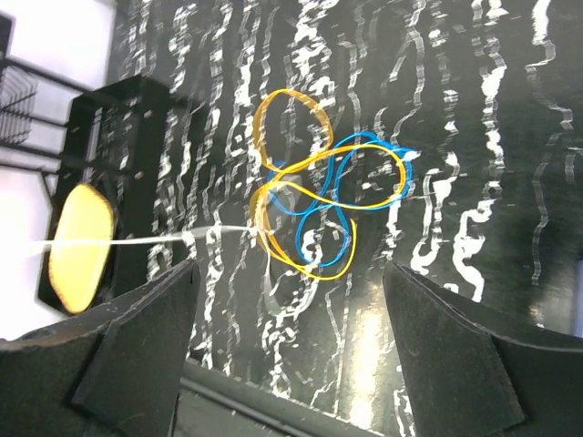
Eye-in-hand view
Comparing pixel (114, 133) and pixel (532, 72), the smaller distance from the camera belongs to pixel (532, 72).
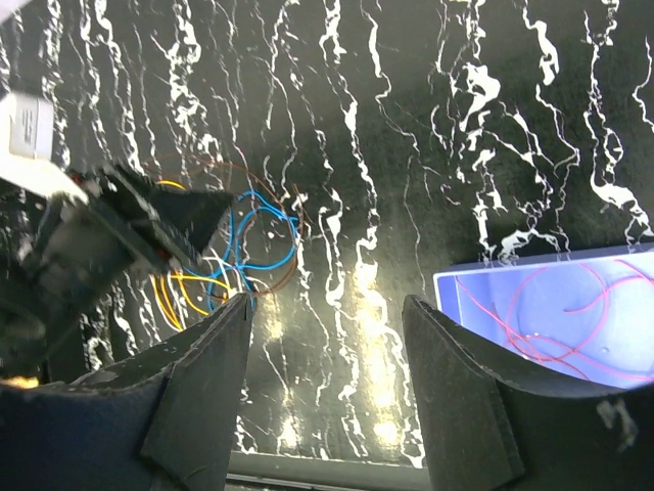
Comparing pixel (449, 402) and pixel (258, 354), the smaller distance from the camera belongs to pixel (449, 402).
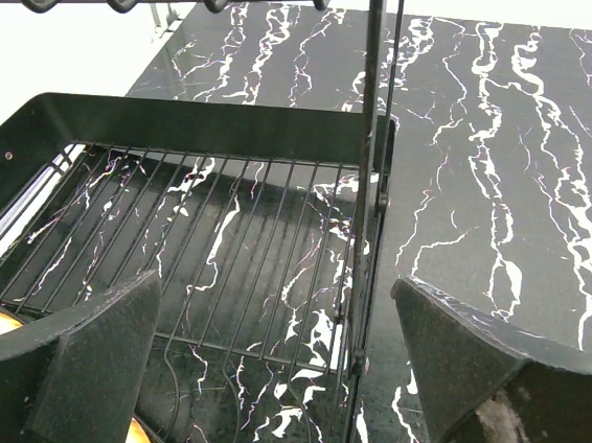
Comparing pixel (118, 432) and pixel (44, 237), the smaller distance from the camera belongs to pixel (118, 432).
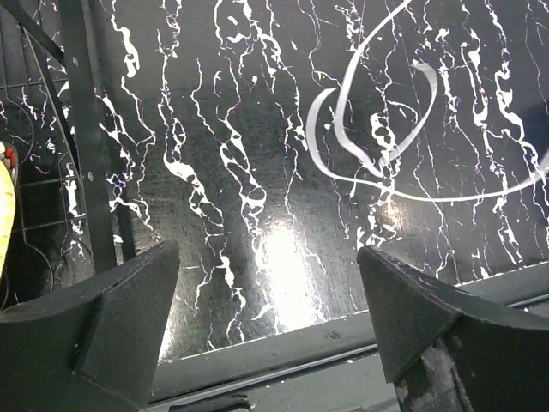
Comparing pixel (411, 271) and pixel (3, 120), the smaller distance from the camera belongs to pixel (411, 271).
